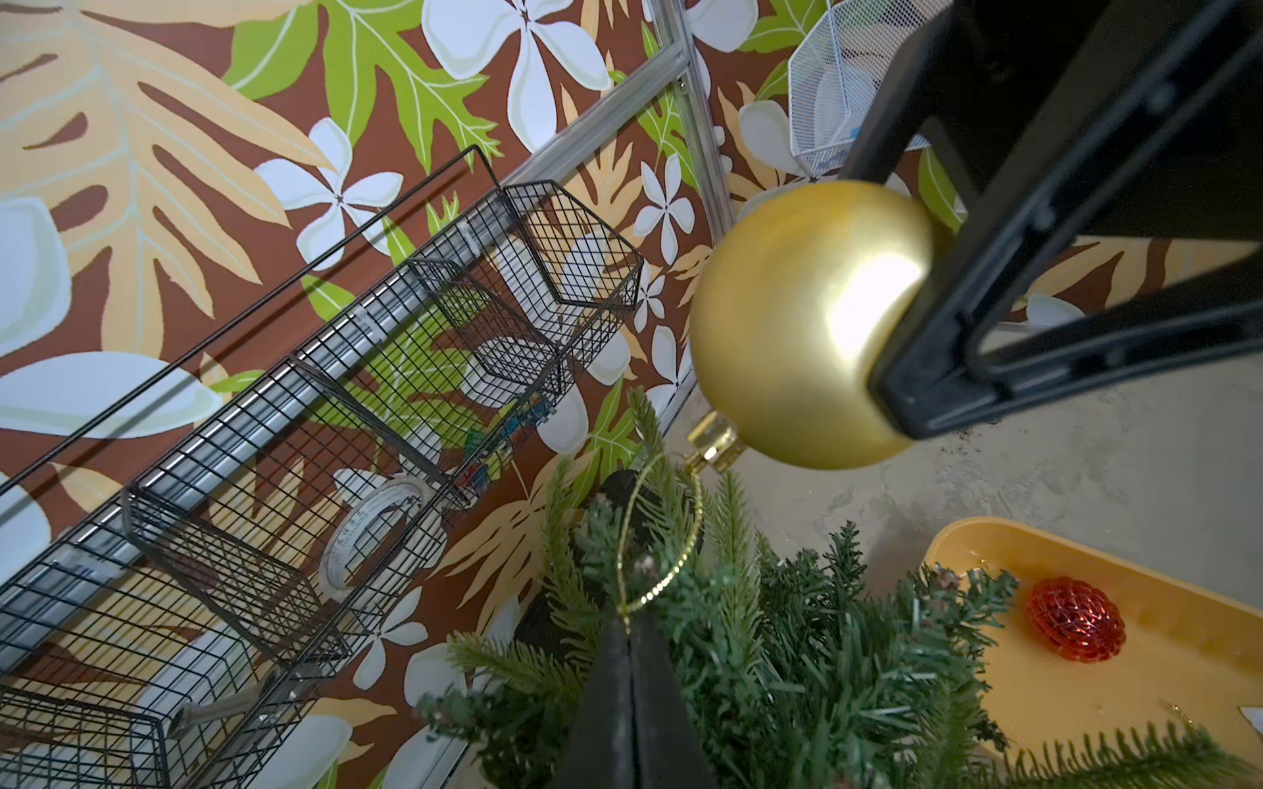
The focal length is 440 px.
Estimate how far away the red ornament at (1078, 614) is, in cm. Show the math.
Real size ~ 5.3 cm
Opposite edges: (1057, 652), (1094, 587)
Size in the image = sqrt((1094 - 1057)**2 + (652 - 587)**2) = 75 px
Distance = focal length * real size / size in the image = 440 * 5.3 / 75 = 31.1 cm
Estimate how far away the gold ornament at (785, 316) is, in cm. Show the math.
Real size ~ 3.7 cm
Opposite edges: (694, 303), (890, 333)
Size in the image = sqrt((890 - 694)**2 + (333 - 303)**2) = 198 px
Distance = focal length * real size / size in the image = 440 * 3.7 / 198 = 8.2 cm
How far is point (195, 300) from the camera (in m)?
0.299
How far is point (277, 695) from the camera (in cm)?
22.8
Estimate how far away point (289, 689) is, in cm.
23.5
